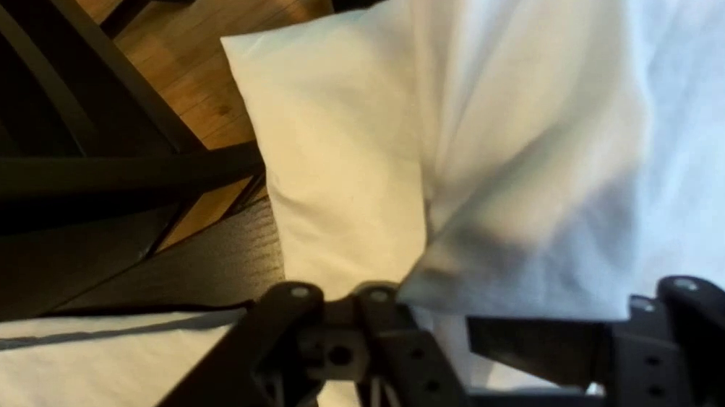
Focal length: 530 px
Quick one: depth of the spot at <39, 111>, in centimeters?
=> I'd say 46 cm.
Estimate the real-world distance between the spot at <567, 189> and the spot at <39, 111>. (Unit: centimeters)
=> I get 48 cm.
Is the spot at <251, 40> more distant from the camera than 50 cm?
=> Nope.
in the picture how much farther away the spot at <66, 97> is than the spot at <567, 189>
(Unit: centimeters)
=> 34 cm behind.
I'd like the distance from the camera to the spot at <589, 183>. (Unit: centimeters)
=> It's roughly 14 cm from the lens.
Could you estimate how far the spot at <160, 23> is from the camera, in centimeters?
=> Depth: 106 cm.
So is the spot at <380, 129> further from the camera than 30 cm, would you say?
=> Nope.
